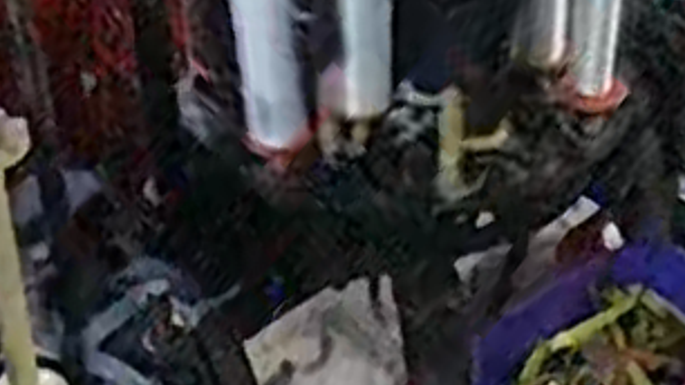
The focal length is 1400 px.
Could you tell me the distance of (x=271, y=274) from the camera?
935mm

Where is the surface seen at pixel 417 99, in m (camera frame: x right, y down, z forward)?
(0.046, -0.056, 0.851)

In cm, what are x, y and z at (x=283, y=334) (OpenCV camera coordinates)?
(-7.8, 18.7, 185.1)

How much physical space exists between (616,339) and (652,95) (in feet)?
0.59

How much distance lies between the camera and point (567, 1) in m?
0.85

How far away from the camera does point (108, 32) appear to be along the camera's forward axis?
0.88 metres

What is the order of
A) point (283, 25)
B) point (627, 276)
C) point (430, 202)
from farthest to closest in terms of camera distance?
point (627, 276), point (430, 202), point (283, 25)

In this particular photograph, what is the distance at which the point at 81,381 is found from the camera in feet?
2.27

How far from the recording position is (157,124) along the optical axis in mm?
902

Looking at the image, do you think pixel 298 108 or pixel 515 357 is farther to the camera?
pixel 515 357

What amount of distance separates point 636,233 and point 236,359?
0.32 meters

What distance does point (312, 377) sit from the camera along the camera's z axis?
71.65 inches

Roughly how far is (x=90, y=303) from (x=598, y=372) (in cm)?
34.6

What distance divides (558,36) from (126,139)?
283 millimetres

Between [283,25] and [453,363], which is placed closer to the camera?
[283,25]

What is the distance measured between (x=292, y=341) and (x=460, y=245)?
0.99 meters

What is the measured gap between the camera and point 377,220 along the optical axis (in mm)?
881

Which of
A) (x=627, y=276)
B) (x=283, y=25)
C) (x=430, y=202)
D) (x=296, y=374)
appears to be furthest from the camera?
(x=296, y=374)

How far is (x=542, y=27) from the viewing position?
862 mm

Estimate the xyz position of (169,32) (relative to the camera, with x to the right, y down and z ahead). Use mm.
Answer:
(-109, -100, 876)

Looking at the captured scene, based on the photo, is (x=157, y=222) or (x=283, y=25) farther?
(x=157, y=222)

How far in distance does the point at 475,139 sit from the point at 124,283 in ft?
0.77

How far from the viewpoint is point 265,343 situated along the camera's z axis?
6.083 ft
